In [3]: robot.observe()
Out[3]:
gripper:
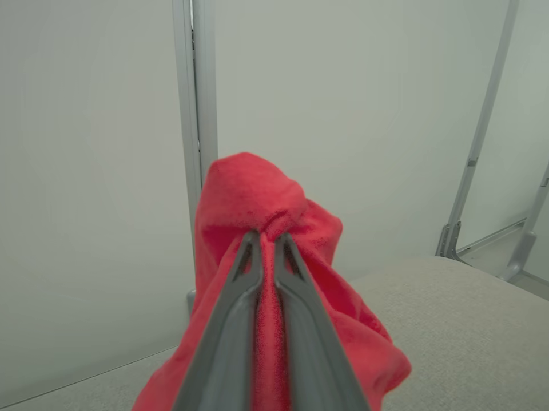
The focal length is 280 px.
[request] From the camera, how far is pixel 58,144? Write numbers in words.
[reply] four hundred fifty-nine millimetres
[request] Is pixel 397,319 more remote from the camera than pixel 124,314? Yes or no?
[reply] no
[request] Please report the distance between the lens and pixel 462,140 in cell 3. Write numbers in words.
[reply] one thousand ten millimetres
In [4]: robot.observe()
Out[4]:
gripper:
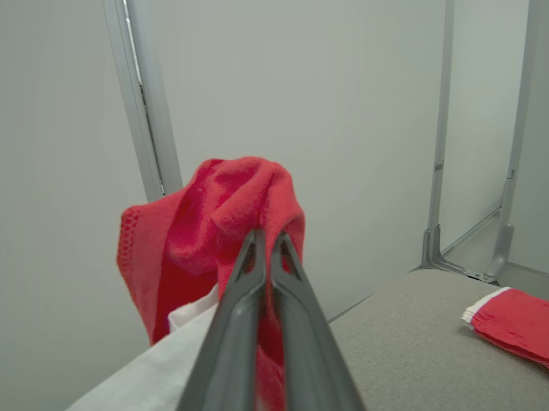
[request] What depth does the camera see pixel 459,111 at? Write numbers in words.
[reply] one thousand one hundred seventeen millimetres
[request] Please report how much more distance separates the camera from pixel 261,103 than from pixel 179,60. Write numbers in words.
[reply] one hundred ten millimetres
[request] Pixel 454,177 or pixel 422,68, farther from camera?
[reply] pixel 454,177
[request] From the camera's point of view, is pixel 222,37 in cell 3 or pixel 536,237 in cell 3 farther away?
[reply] pixel 536,237 in cell 3
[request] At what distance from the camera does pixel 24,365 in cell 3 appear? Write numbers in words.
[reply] five hundred twenty-nine millimetres
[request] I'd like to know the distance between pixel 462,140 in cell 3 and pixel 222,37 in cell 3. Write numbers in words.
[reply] nine hundred eleven millimetres
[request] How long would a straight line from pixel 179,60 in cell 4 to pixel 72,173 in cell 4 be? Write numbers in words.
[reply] two hundred sixty-eight millimetres
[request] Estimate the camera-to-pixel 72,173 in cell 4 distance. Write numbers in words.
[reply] four hundred forty-five millimetres
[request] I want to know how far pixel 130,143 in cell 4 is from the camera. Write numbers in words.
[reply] four hundred eighty-nine millimetres
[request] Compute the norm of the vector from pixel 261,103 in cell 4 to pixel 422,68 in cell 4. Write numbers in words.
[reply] six hundred fifty-eight millimetres
